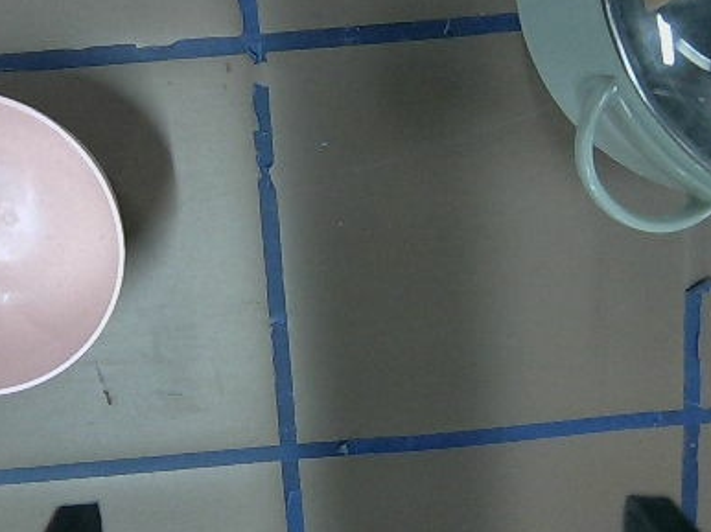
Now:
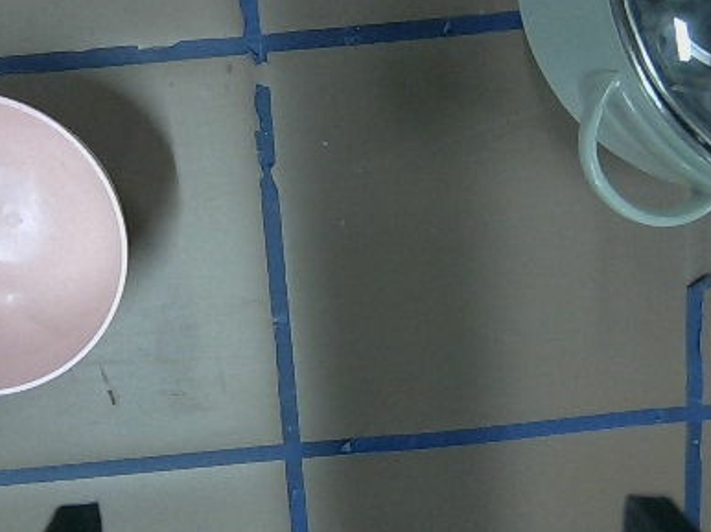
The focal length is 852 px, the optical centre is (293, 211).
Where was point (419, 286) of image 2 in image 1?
[416, 287]
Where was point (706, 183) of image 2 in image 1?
[701, 189]
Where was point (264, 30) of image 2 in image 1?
[263, 29]
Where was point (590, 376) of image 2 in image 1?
[587, 379]
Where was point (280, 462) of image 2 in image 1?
[277, 464]
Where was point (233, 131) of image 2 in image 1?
[231, 131]
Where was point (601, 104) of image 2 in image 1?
[598, 108]
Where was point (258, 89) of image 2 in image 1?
[257, 89]
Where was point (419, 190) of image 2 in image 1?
[417, 192]
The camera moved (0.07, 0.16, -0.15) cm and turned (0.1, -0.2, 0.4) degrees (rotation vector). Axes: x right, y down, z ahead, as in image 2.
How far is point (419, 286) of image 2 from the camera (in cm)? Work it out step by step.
Same point in image 1: (416, 287)
Lens distortion: small
With the camera's turn undone = (416, 287) rotated by (-0.1, 0.2, -0.4) degrees = (420, 288)
Disparity in y = 288 - 286 = 2 px, too small to triangulate
Depth by eye ≈ 48.5 cm
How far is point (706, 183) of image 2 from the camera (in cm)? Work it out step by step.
Same point in image 1: (701, 189)
Lens distortion: small
With the camera's turn undone = (701, 189) rotated by (-0.1, 0.2, -0.4) degrees = (704, 188)
Disparity in y = 188 - 183 = 5 px, too small to triangulate
Depth by eye ≈ 35.6 cm
